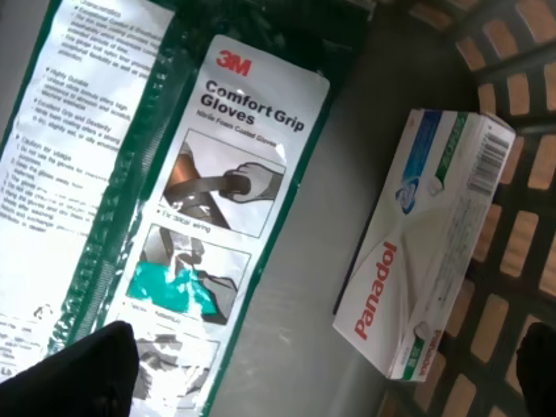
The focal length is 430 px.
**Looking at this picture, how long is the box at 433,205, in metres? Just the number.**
0.120

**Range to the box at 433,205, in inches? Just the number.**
7.6

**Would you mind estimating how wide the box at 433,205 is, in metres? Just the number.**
0.054

